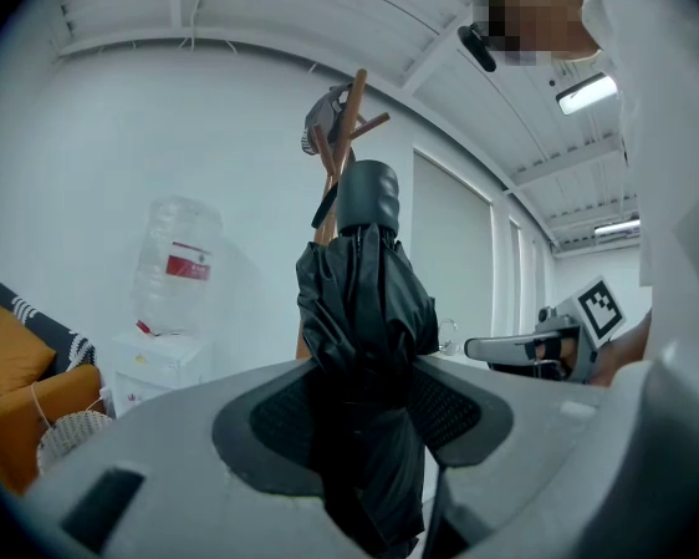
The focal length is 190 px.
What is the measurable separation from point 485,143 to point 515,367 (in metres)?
2.400

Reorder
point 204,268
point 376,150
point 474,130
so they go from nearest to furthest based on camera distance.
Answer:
point 204,268, point 376,150, point 474,130

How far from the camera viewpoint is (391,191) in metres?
0.101

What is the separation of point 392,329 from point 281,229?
2.990 feet

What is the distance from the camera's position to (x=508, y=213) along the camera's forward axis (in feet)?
6.059

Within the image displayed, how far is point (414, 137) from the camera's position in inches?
52.40

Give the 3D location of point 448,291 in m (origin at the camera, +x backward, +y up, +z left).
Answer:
(-1.472, -0.113, -0.836)

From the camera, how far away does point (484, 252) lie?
5.872 ft

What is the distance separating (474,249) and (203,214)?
2.147 meters

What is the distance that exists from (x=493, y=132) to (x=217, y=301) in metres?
2.635

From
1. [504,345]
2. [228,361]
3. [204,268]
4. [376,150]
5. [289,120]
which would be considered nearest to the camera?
[504,345]

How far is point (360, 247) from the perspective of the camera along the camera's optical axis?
91 mm

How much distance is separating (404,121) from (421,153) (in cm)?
34.5

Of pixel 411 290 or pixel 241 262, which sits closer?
pixel 411 290

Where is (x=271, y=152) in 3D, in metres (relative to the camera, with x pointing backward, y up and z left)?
(-0.866, 0.681, 0.434)

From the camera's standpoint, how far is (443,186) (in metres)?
1.583

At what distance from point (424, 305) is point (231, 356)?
929 mm

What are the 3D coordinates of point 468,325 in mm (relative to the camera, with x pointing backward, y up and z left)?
(-1572, -452, -1117)

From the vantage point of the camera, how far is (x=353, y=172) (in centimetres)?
9.9

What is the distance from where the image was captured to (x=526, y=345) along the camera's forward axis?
0.139 metres

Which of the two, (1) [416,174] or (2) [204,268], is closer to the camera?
(2) [204,268]

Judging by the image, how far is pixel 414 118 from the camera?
1350 mm

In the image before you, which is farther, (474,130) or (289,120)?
(474,130)
